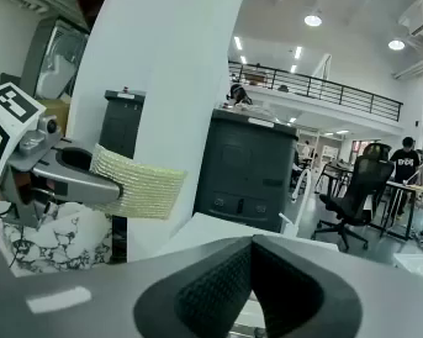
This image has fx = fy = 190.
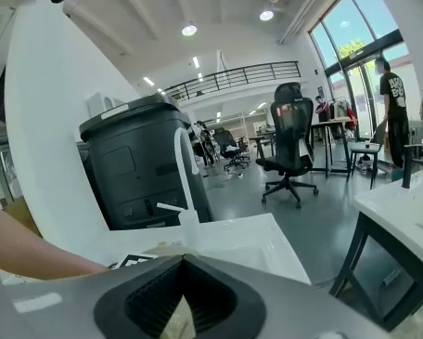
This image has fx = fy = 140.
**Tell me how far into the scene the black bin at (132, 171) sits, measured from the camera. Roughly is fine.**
About 0.6 m.

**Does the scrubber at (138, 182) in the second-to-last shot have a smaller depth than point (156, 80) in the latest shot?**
Yes.

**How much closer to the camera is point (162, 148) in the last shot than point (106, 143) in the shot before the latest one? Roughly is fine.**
0.6 m.

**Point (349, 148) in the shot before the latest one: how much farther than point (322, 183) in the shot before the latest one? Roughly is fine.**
About 1.3 m.

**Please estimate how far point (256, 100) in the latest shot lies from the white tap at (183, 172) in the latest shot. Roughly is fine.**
About 6.2 m.

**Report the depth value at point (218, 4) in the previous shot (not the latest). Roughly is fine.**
About 0.6 m.

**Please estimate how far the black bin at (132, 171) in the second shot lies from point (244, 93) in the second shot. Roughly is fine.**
About 6.0 m.

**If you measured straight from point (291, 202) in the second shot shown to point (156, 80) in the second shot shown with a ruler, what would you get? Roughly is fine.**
About 6.0 m.

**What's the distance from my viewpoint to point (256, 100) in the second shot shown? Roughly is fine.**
About 5.5 m.

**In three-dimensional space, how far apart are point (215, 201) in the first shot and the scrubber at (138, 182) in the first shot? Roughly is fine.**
About 0.8 m.

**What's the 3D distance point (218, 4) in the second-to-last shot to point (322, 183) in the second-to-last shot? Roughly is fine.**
About 4.6 m.

